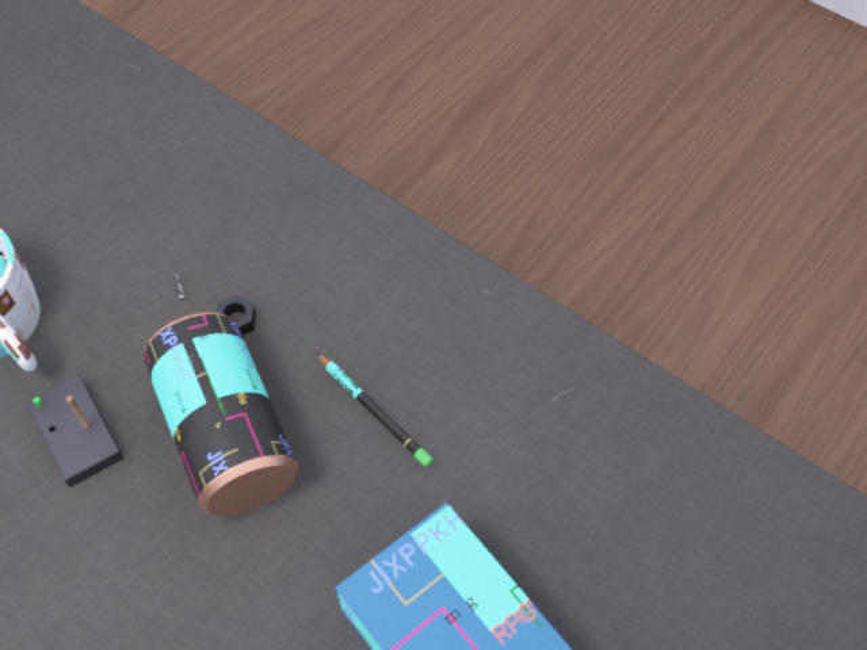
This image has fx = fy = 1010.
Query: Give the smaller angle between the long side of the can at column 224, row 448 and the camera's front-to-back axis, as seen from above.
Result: 26 degrees.
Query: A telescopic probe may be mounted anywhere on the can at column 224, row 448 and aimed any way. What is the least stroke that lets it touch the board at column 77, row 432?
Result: 3.9 cm.
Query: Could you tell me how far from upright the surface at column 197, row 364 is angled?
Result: 87 degrees.
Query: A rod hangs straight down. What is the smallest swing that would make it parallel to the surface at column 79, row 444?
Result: 90 degrees.
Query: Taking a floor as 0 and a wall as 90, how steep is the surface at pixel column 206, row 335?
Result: 19 degrees.
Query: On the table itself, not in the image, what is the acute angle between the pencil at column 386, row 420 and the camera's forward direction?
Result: 44 degrees.
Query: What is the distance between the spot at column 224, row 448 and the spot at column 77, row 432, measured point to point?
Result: 12.7 cm.
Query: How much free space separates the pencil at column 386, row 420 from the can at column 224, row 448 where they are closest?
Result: 5.0 cm.
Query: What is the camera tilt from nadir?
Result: 31 degrees.
